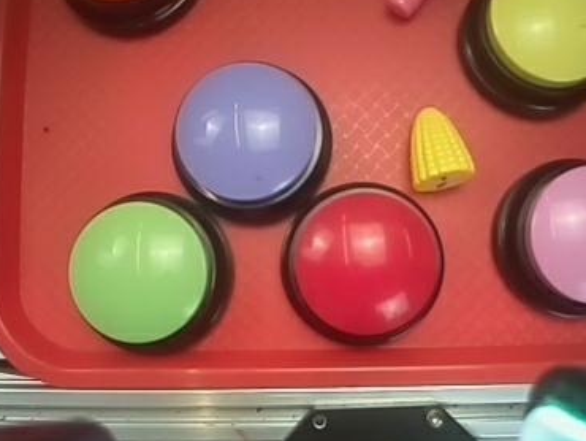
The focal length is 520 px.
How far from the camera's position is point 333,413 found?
266mm

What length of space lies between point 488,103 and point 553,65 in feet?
0.137

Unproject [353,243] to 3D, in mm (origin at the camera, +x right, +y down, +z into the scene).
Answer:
(30, 11, 256)

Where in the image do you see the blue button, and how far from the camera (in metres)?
(249, 135), 0.263 metres

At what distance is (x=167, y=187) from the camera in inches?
11.82

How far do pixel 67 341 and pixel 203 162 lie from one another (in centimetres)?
13.2

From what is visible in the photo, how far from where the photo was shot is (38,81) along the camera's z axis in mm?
314

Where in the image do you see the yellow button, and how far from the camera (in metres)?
[548,23], 0.260 metres

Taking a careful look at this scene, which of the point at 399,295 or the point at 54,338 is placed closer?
the point at 399,295

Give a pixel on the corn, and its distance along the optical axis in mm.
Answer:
(441, 151), 263 mm

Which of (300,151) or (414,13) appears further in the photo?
(414,13)

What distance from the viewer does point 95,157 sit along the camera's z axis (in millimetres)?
306

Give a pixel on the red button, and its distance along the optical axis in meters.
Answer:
(361,259), 0.255 meters

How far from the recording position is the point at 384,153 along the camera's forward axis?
0.293 meters

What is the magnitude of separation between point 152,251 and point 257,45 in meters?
0.133

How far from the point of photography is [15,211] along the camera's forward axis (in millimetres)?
304

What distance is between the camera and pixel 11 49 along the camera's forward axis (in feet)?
1.015

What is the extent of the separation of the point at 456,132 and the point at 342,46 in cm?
8.4

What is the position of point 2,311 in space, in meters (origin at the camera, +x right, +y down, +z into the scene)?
(-0.162, 0.050, 0.292)

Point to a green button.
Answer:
(140, 272)

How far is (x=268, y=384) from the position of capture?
278 millimetres

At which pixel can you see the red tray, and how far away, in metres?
[255,327], 0.289 metres
